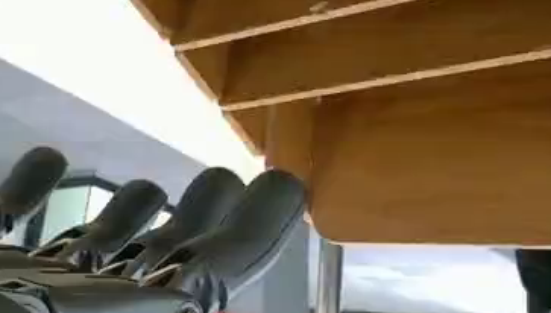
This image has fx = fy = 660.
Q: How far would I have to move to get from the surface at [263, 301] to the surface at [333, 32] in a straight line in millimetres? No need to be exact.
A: 1366
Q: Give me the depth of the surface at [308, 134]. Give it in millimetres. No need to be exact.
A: 232
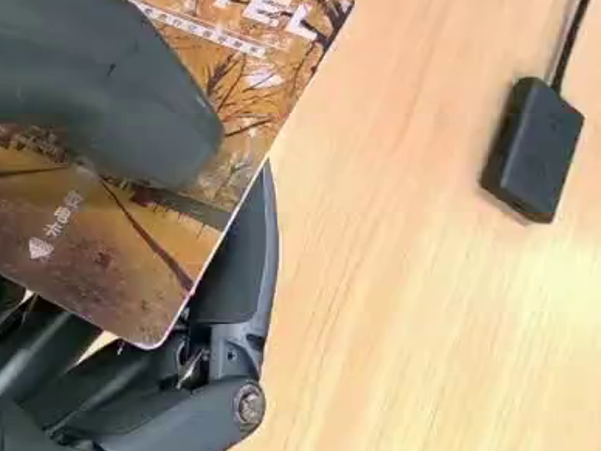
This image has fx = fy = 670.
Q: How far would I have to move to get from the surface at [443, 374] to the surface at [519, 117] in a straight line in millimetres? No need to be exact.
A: 146
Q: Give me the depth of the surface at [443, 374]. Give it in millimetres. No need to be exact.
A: 371
